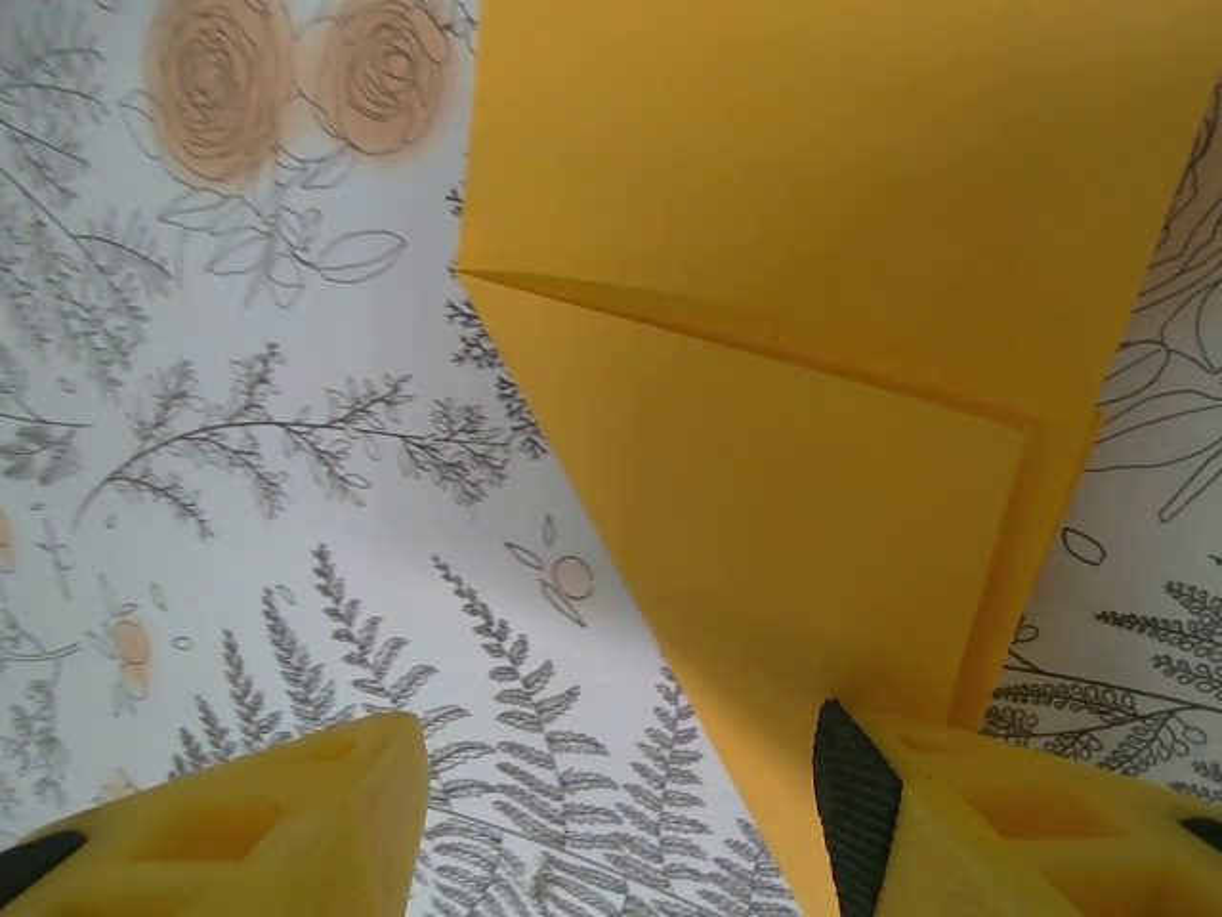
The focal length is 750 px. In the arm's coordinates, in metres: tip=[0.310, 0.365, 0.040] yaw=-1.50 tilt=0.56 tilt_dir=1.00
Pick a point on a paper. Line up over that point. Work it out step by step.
Paper: pixel (821, 285)
Going straight down, the gripper lands at: (688, 679)
Offset right in the picture ≈ 0.020 m
Offset up in the picture ≈ 0.057 m
Picture right, in the arm's axes = (cos(yaw), sin(yaw)) = (cos(-1.50), sin(-1.50)) = (0.071, -0.997)
Picture up, in the arm's axes = (-sin(yaw), cos(yaw)) = (0.997, 0.071)
Move = offset right × picture right + offset up × picture up = 0.020 × (0.071, -0.997) + 0.057 × (0.997, 0.071) = (0.058, -0.016) m
Goal = tip + move = (0.310, 0.365) + (0.058, -0.016) = (0.368, 0.349) m
Length of the move = √(0.058² + (-0.016)²) = 0.060 m
Lined up before moving (within 0.02 m)? 0.060 ≥ 0.02, so no
